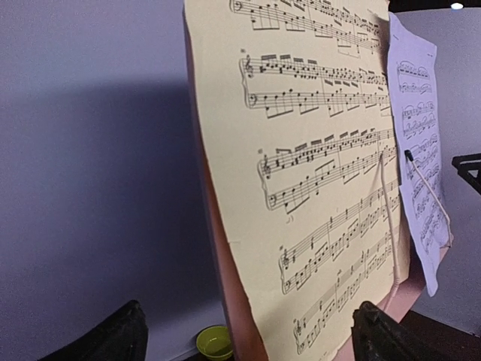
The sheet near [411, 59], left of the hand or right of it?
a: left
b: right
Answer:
b
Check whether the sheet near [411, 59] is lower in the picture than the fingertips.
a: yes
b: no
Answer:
b
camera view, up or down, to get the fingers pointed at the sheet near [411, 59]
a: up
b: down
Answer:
a
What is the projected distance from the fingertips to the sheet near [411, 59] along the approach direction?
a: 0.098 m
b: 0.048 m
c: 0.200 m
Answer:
c
